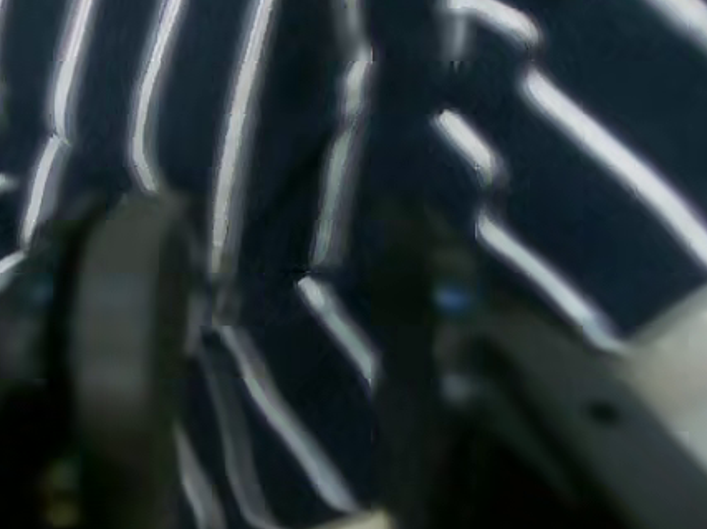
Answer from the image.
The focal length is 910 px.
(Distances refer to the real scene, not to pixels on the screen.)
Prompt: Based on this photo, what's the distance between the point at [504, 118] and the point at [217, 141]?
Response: 0.078 m

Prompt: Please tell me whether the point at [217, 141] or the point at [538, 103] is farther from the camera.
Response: the point at [217, 141]

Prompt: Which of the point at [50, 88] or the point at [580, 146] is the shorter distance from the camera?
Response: the point at [580, 146]

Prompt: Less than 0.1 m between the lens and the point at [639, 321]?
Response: no

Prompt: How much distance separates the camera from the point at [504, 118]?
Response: 0.208 m

